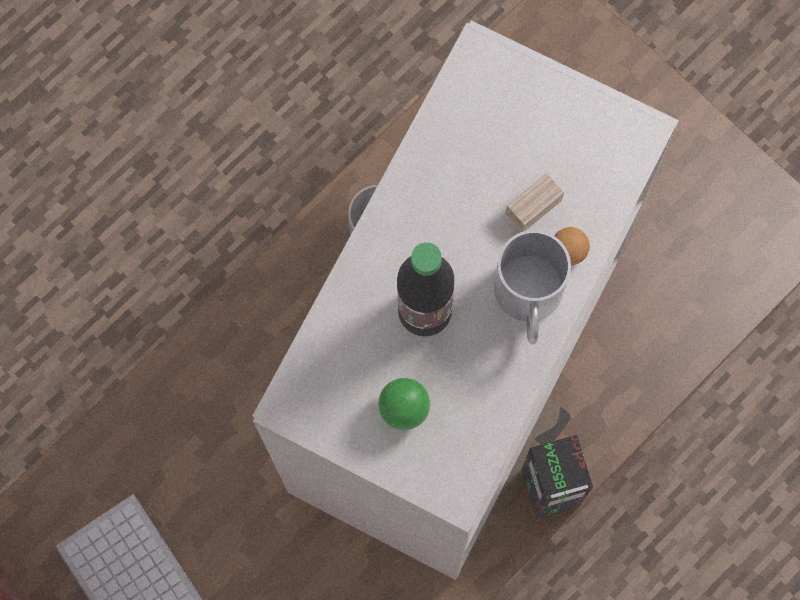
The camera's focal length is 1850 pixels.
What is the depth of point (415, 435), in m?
2.024
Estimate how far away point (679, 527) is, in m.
3.317
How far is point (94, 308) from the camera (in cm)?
341.9
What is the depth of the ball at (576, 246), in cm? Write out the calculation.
Actual size ≈ 3.9 cm
Opposite edges: (566, 228), (584, 258)
Size in the image = √((584 − 566)² + (258 − 228)²) = 35 px
Depth = focal length × actual size / size in the image = 1850 × 3.9 / 35 = 206.1 cm
